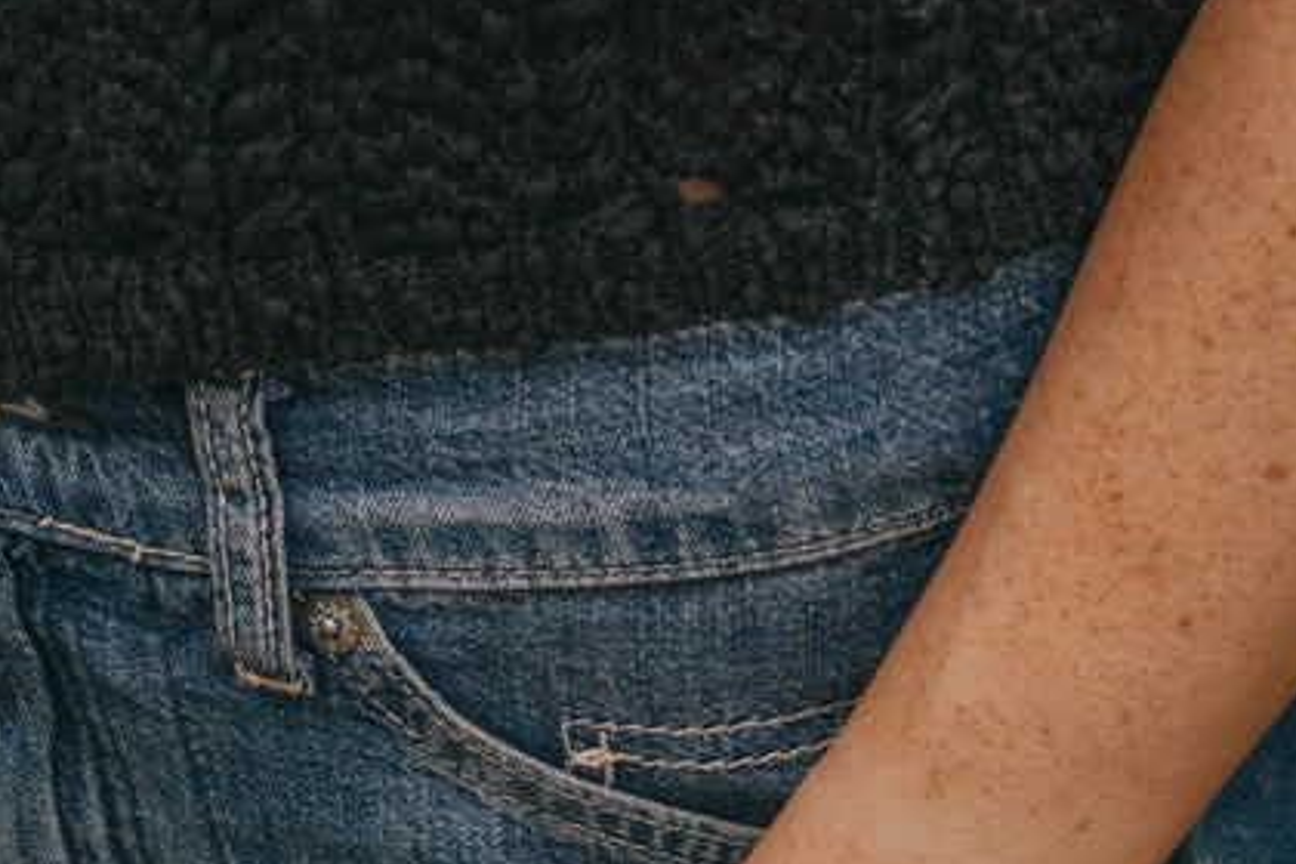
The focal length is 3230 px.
Pixel [880, 245] and the jean belt loop at [245, 532] sit about 11 cm from each other.
Pixel [1248, 501] has a depth from the camera of 47 cm.
The z-distance from the camera to the jean belt loop at [245, 532] is 51 cm.
The z-distance from the camera to pixel [880, 245] is 49 cm.
In this image, the depth of pixel [217, 371] is roughly 50 cm.
Pixel [418, 220] lies at roughly 49 cm from the camera.
